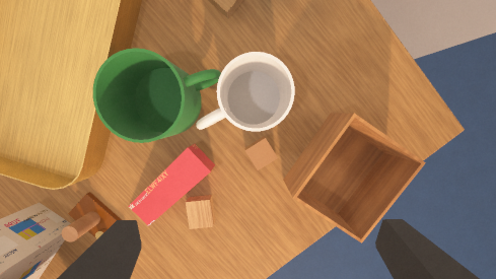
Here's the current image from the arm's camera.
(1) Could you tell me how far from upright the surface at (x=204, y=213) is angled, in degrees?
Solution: 90
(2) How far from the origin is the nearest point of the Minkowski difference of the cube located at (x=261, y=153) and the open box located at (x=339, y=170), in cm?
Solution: 2.8
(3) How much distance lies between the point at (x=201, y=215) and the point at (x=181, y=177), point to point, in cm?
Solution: 6.0
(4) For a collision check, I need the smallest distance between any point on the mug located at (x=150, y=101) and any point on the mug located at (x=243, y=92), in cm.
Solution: 0.5
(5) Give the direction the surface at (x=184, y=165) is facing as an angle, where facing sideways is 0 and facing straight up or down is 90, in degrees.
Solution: 72
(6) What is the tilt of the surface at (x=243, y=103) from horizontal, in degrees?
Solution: 0
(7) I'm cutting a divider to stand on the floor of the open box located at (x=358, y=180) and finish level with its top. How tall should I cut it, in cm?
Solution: 7.8
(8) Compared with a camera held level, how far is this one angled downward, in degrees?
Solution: 85
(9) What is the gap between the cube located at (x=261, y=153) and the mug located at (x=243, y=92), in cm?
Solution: 1.5
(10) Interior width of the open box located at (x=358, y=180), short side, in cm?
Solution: 8.6
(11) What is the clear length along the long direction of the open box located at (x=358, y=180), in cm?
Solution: 10.2
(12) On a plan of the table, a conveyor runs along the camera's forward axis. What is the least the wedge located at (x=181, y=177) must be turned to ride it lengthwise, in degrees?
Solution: 46
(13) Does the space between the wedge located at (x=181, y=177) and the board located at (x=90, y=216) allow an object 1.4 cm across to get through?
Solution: Yep
